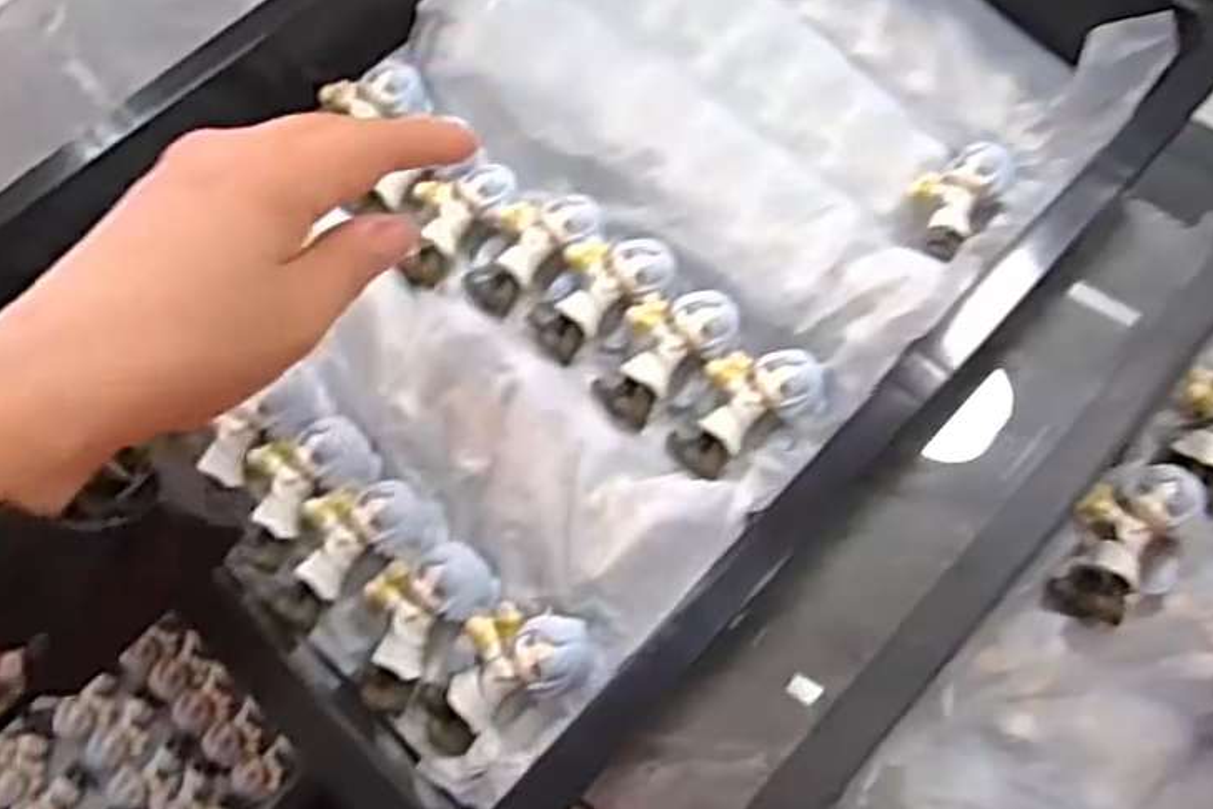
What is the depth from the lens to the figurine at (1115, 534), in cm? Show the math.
Edges: (1174, 465), (1061, 614)
Actual size parallel to the image plane ≈ 6.8 cm
Size in pixels = sqrt((1174 - 1061)^2 + (614 - 465)^2) = 187 px
Focal length ≈ 1030 px
Distance = focal length * actual size / size in pixels = 1030 * 6.8 / 187 = 37.5 cm
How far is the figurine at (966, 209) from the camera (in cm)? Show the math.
Edges: (911, 241), (1007, 153)
Actual size parallel to the image plane ≈ 5.5 cm
Size in pixels = sqrt((1007 - 911)^2 + (241 - 153)^2) = 130 px
Distance = focal length * actual size / size in pixels = 1030 * 5.5 / 130 = 43.6 cm
